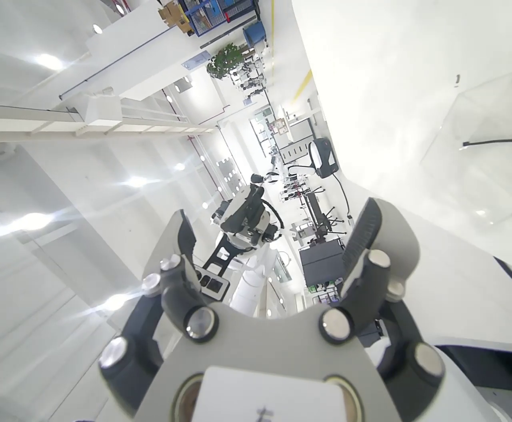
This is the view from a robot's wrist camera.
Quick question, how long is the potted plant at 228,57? Approximately 1066 mm.
